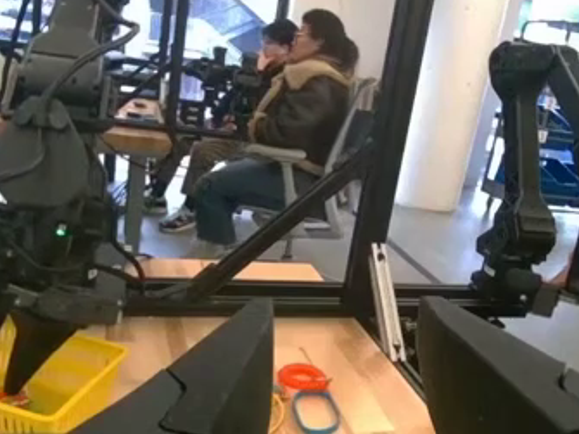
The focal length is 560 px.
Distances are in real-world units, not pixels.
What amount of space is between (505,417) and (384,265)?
25.67 inches

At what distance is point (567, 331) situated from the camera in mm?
2788

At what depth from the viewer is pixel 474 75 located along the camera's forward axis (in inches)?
161.08

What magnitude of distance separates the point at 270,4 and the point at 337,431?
3.856m

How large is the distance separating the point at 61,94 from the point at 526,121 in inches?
23.72

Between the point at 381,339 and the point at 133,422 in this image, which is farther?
the point at 381,339

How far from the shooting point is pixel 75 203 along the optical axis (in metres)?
0.417

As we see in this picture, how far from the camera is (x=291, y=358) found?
0.625 meters

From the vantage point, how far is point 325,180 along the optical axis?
683 mm

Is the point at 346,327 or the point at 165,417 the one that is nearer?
the point at 165,417

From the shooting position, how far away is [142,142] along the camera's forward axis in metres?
1.911

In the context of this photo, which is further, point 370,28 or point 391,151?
point 370,28

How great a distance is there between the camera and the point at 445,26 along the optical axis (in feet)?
13.031

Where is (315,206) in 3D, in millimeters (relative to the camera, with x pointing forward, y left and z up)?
(686, -32, 13)

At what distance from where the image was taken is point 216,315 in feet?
2.279

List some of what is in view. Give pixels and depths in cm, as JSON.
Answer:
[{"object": "desk", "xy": [139, 140], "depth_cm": 190.3}]

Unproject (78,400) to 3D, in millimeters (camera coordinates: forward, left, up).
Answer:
(416, 157, -136)

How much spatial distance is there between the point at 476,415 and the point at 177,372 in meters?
0.042
